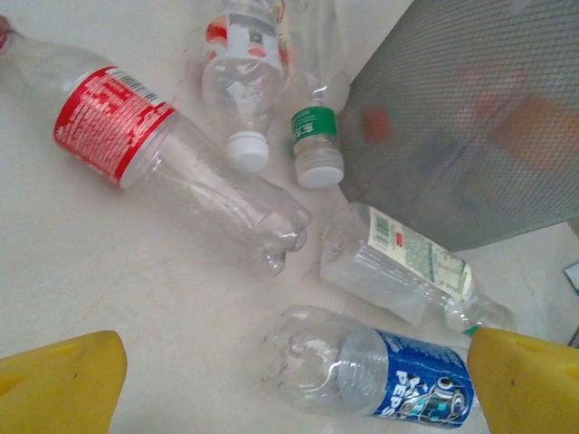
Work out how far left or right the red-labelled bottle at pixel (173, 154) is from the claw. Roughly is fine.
3 inches left.
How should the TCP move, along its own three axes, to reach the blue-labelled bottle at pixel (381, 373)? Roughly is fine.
2 inches right, 4 inches down, 3 inches forward.
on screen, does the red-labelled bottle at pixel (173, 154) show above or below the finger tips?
Above.
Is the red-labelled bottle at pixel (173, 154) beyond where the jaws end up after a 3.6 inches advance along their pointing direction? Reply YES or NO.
YES.
